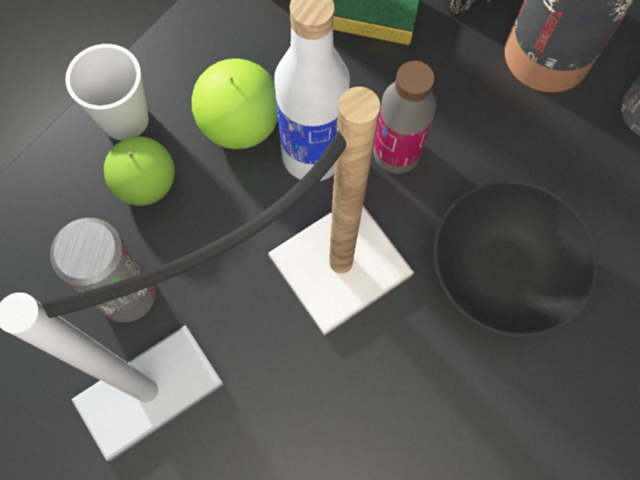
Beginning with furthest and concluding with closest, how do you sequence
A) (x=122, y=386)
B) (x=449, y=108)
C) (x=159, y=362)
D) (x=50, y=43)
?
(x=50, y=43) > (x=449, y=108) > (x=159, y=362) > (x=122, y=386)

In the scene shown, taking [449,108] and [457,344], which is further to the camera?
[449,108]

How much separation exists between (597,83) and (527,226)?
0.598 ft

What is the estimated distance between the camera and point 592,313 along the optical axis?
673 millimetres

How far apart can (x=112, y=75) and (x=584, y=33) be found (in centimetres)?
43.3

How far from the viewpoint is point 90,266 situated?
1.787 ft

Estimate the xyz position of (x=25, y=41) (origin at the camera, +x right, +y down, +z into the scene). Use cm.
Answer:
(-64.4, -43.4, 161.7)

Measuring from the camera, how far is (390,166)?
2.314ft

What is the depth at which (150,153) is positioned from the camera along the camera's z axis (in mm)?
661

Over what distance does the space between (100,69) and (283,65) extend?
0.214 m

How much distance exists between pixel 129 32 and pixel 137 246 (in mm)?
1073

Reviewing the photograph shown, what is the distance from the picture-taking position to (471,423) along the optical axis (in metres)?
0.641

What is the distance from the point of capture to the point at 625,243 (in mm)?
695

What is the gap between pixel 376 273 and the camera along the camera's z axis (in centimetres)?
66.8

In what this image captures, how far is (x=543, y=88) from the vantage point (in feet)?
2.435

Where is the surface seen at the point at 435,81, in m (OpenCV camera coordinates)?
(0.117, -0.161, 0.750)

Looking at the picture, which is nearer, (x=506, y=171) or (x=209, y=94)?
(x=209, y=94)
